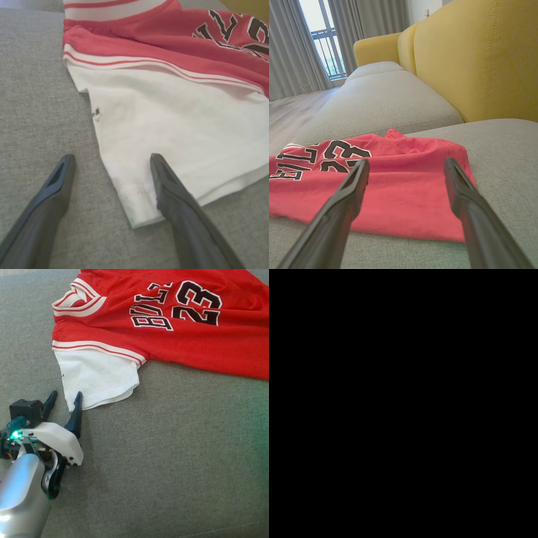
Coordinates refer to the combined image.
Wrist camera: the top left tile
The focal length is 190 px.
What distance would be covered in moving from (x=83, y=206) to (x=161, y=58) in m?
0.132

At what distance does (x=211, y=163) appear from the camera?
0.120 metres

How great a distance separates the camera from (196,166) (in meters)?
0.116

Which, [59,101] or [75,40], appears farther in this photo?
[75,40]

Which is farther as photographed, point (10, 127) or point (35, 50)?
point (35, 50)

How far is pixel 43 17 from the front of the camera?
0.176m

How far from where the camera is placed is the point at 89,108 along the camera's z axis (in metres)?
0.121

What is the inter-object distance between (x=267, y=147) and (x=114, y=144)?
10.0 cm

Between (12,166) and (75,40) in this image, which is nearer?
(12,166)

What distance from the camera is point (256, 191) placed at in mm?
128

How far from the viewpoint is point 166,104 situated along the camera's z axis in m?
0.139

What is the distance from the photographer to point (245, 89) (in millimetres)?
165

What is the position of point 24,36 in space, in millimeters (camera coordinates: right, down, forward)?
(-91, -81, 151)

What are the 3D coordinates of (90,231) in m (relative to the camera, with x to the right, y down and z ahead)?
(-0.019, 0.042, 0.080)

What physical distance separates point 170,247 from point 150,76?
0.111 m

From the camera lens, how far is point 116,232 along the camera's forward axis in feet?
0.273

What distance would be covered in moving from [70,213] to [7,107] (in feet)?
0.231

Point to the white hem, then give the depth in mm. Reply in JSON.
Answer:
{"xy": [135, 198], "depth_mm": 89}
